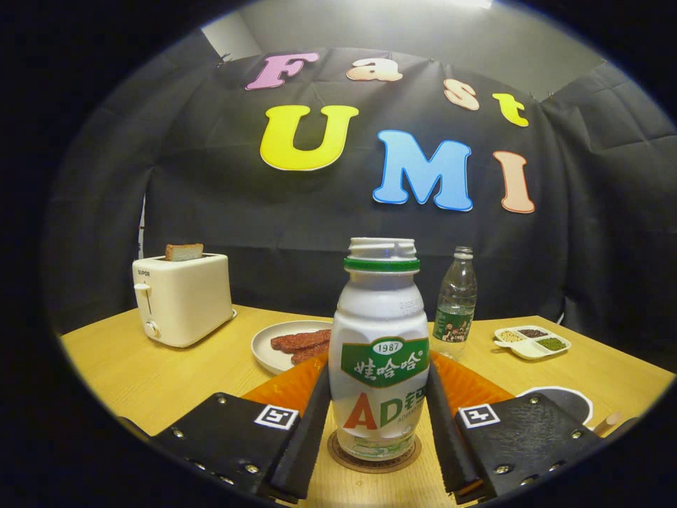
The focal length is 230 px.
The bottle @ x=380, y=324 is at a depth of 0.095 m.
The surface at x=465, y=210 is at a depth of 0.621 m.
The surface at x=247, y=157 is at a depth of 0.630 m.
The surface at x=530, y=167 is at a depth of 0.603 m.
The surface at x=368, y=294 is at a depth of 0.101 m.
The surface at x=311, y=157 is at a depth of 0.629 m.
